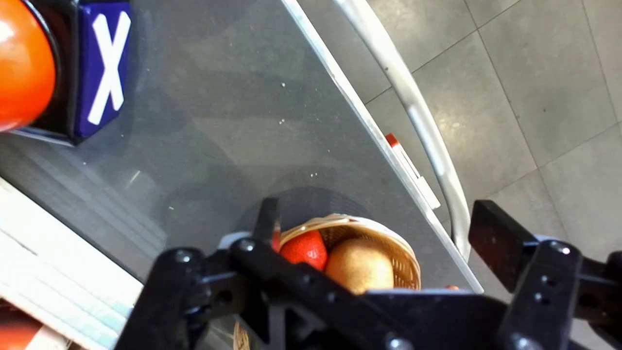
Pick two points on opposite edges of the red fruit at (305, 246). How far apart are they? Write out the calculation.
True size ≈ 3.9 cm
Opposite edges: (286, 242), (327, 252)
Size in pixels = √((327 - 286)² + (252 - 242)²) = 42 px
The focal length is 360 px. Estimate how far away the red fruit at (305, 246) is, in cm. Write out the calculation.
Depth = focal length × true size / size in pixels = 360 × 3.9 / 42 = 33.4 cm
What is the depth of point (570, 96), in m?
1.25
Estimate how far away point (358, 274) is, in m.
0.30
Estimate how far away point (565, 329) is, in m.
0.07
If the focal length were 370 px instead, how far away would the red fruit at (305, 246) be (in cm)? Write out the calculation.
Depth = focal length × true size / size in pixels = 370 × 3.9 / 42 = 34.4 cm
